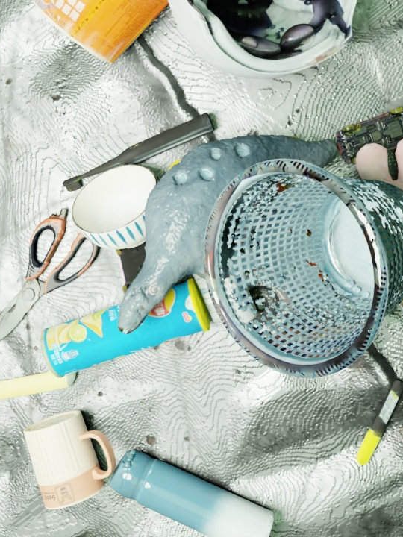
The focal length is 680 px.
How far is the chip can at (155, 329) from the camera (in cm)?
89.0
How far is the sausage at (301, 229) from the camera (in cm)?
88.2
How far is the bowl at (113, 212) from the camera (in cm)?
86.9
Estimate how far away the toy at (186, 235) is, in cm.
81.3
